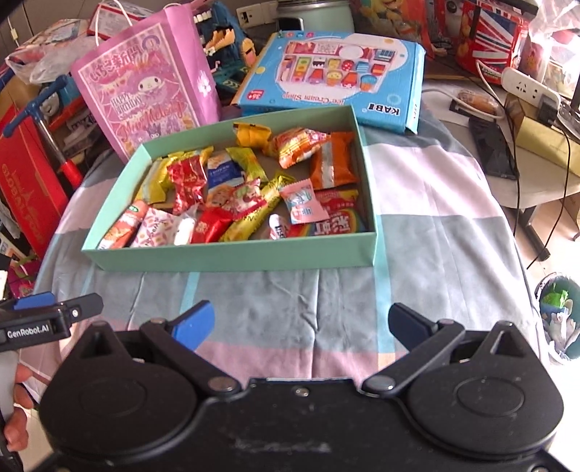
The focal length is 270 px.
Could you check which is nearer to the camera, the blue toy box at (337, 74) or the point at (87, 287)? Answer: point at (87, 287)
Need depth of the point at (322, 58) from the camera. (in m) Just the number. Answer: 0.434
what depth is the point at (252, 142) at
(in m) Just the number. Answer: 0.376
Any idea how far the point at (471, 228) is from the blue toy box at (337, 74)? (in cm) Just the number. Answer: 34.8
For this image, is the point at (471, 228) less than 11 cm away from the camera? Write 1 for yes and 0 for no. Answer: 0
